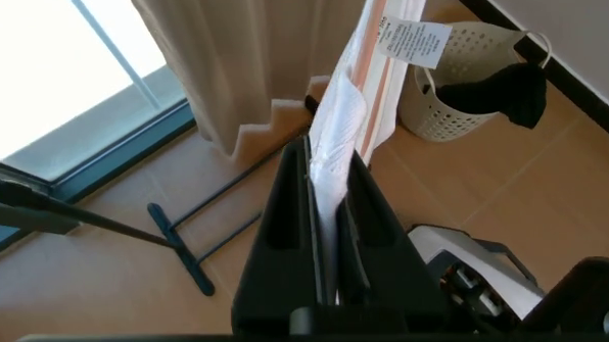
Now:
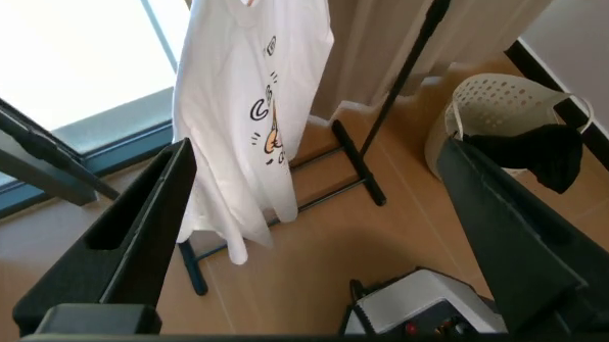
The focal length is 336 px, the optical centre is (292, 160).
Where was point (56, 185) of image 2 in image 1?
[31, 219]
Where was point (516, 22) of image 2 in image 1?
out of view
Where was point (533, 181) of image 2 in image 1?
[506, 121]
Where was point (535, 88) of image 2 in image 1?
[494, 30]
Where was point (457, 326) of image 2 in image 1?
[458, 271]
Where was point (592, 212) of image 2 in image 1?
[559, 140]
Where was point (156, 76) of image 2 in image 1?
[113, 85]
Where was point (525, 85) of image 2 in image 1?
[484, 29]
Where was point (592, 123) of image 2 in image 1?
[551, 57]
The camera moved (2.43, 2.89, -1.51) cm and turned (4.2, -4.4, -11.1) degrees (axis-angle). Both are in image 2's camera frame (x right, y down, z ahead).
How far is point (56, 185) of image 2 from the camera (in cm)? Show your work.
In image 1: (31, 219)
Lens distortion: small
With the camera's turn undone = (31, 219) rotated by (-4.2, 4.4, 11.1) degrees = (59, 194)
Disparity in y = 194 − 185 = 9 px, too small to triangulate
Depth ≈ 107.8 cm
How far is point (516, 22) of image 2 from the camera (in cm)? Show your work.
In image 1: out of view, so can't triangulate
Depth ≈ 135.4 cm
